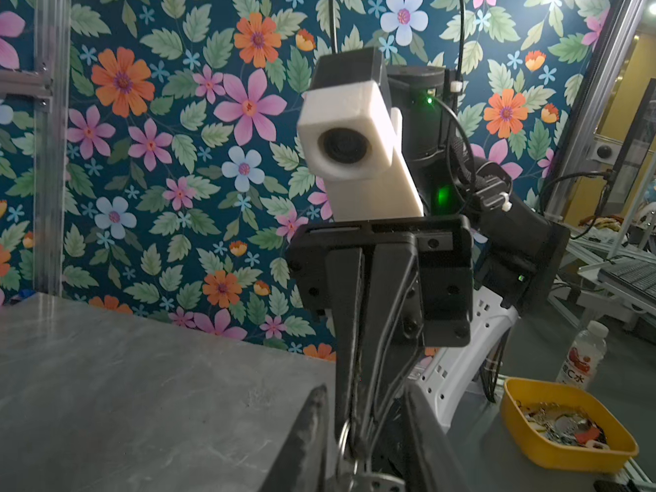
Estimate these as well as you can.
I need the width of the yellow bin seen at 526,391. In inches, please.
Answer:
approx. 10.3 inches
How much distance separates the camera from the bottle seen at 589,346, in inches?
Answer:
approx. 31.6 inches
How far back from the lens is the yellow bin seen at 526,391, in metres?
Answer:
approx. 0.746 metres
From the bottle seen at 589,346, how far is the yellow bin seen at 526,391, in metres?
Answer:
approx. 0.203 metres
